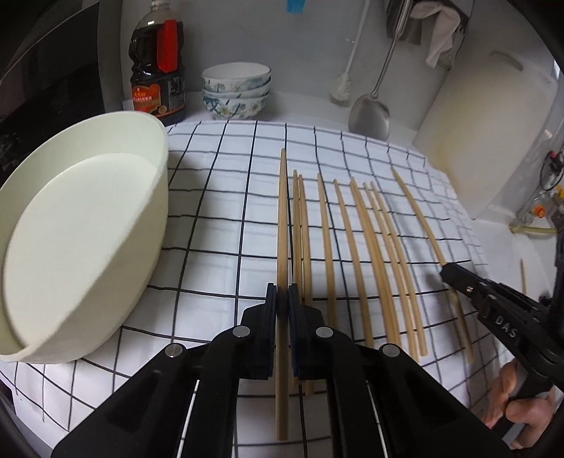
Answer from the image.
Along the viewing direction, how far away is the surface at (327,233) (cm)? Approx. 22 cm.
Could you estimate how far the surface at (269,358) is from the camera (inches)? Approx. 3 in.
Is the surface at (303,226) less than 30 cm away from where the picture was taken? Yes.
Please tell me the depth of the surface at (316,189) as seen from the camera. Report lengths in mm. Approx. 259 mm.
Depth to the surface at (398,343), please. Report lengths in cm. Approx. 15 cm.
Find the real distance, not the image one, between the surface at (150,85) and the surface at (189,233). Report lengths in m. Approx. 0.27 m.
